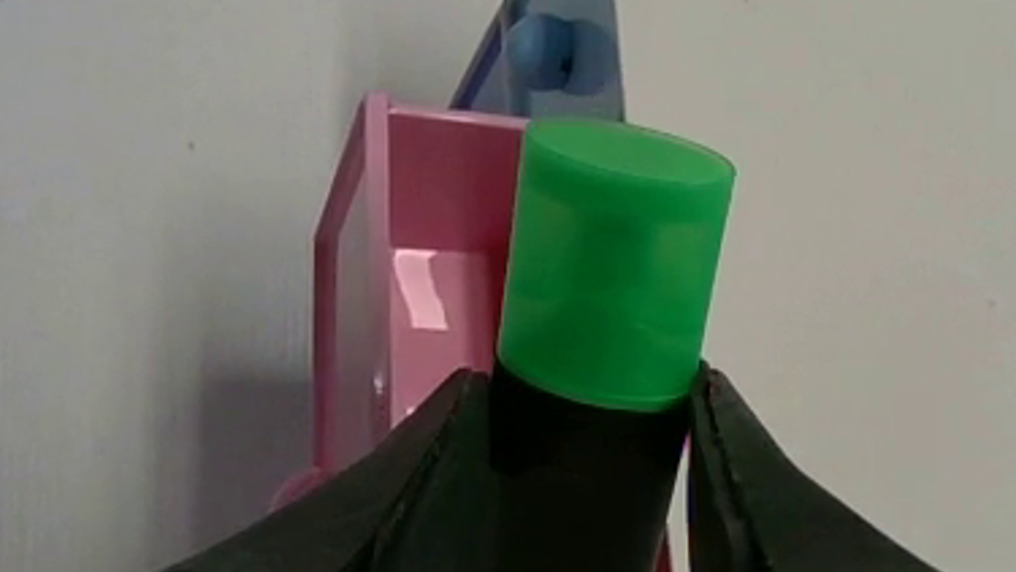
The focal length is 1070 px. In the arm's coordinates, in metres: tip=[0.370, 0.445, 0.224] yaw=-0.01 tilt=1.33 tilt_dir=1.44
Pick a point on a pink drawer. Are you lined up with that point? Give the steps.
Pink drawer: at (358, 291)
Where the gripper would land if it went straight down: (589, 397)
Error right in the picture ≈ -0.024 m
Error up in the picture ≈ 0.034 m
Picture right, in the arm's axes = (cos(yaw), sin(yaw)) = (cos(-0.01), sin(-0.01)) = (1.000, -0.010)
Picture up, in the arm's axes = (-sin(yaw), cos(yaw)) = (0.010, 1.000)
Move = error right × picture right + error up × picture up = -0.024 × (1.000, -0.010) + 0.034 × (0.010, 1.000) = (-0.024, 0.034) m
Goal = tip + move = (0.370, 0.445) + (-0.024, 0.034) = (0.346, 0.479) m
Distance to move = √((-0.024)² + 0.034²) = 0.042 m
Lined up (within 0.02 m)? 0.042 ≥ 0.02, so no
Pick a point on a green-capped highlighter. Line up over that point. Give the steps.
Green-capped highlighter: at (616, 264)
Where the gripper would land if it went straight down: (589, 397)
Error right in the picture ≈ -0.008 m, ignoring height (the point only appears right of the landing spot because of the viewpoint)
Error up in the picture ≈ 0.007 m
Picture right, in the arm's axes = (cos(yaw), sin(yaw)) = (cos(-0.01), sin(-0.01)) = (1.000, -0.010)
Picture up, in the arm's axes = (-sin(yaw), cos(yaw)) = (0.010, 1.000)
Move = error right × picture right + error up × picture up = -0.008 × (1.000, -0.010) + 0.007 × (0.010, 1.000) = (-0.008, 0.007) m
Goal = tip + move = (0.370, 0.445) + (-0.008, 0.007) = (0.362, 0.452) m
Distance to move = √((-0.008)² + 0.007²) = 0.011 m
Lined up already (within 0.02 m)? 0.011 < 0.02, so yes
